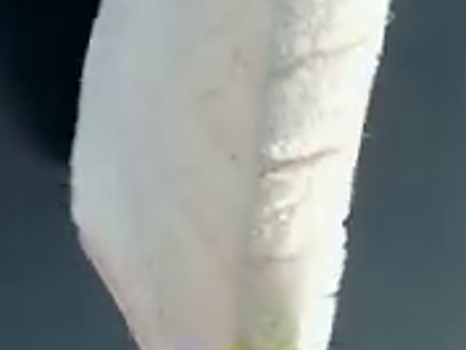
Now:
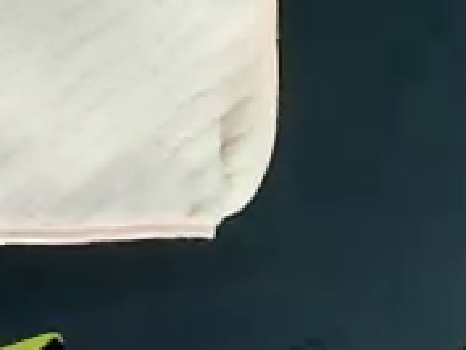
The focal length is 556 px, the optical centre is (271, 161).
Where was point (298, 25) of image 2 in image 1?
[377, 101]
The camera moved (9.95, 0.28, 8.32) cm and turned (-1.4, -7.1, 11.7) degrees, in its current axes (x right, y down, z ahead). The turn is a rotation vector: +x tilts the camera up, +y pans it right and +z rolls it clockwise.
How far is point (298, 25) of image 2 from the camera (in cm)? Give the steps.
Match in image 1: (377, 101)
Lens distortion: small
Without the rotation = (377, 101) rotated by (1.4, 7.1, -11.7) degrees = (434, 57)
Shift in x = 434 - 298 = 136 px
Pixels from centre = 434 - 271 = 163 px
Depth = (focal length · move right - pixels from centre · move ahead) / shift = (556 · 9.95 - 163 · 8.32) / 136 = (5532.2 - 1356.16) / 136 = 4176.04 / 136 = 30.7 cm
